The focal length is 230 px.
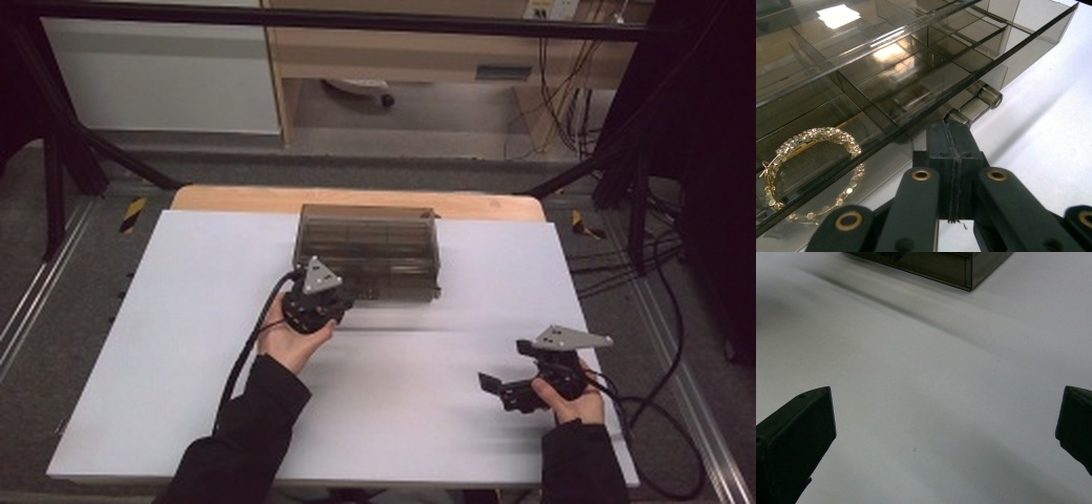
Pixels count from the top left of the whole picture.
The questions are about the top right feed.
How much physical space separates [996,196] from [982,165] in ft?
0.059

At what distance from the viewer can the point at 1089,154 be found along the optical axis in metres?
0.199

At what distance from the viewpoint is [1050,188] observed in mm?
179

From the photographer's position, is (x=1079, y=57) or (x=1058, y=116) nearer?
(x=1058, y=116)

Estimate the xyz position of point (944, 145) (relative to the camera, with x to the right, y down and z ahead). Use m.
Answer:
(0.008, 0.008, 0.088)

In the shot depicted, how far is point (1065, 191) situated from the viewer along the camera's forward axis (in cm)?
17.8

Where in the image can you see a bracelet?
[811, 158]

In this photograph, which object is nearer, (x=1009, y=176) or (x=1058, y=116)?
(x=1009, y=176)

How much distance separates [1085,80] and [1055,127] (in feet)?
0.292

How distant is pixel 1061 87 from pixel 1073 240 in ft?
0.807

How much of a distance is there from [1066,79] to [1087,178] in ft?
0.410

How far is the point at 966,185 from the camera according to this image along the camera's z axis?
7.9 centimetres

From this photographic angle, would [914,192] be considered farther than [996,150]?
No

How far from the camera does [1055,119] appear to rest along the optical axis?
222 mm

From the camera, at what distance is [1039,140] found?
20.7 cm

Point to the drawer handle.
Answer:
[977,103]

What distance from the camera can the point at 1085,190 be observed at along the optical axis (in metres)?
0.179

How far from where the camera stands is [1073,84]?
25.4cm

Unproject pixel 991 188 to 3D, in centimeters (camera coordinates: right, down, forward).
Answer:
(2.0, 1.8, 6.6)
